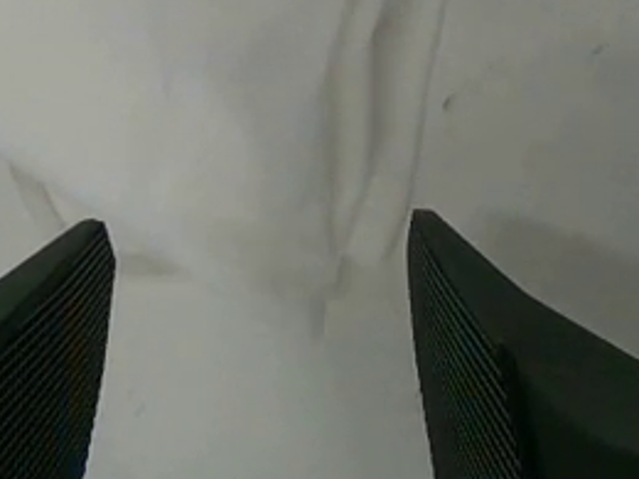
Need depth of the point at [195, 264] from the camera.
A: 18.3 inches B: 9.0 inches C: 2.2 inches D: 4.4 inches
B
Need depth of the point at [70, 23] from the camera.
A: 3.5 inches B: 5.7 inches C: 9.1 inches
C
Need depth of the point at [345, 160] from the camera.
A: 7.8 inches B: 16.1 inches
A
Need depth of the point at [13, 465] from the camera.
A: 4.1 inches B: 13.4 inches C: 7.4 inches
A
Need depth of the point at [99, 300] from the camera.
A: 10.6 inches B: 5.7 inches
B
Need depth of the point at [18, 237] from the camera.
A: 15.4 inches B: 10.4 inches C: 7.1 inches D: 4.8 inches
B
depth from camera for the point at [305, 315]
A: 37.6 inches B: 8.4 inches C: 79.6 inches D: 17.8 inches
B
